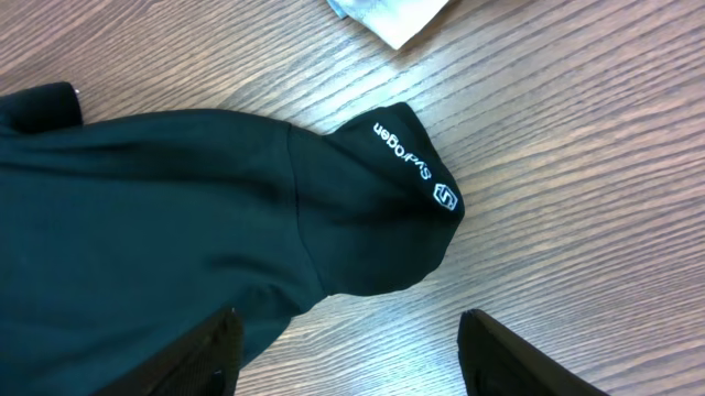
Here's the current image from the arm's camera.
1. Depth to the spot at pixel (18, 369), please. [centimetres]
30.5
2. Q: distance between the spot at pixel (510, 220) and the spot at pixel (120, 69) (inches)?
12.2
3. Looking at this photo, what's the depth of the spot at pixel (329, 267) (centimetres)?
25.4
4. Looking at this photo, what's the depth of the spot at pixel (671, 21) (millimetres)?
215
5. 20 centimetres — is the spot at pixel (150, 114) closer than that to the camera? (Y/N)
N.
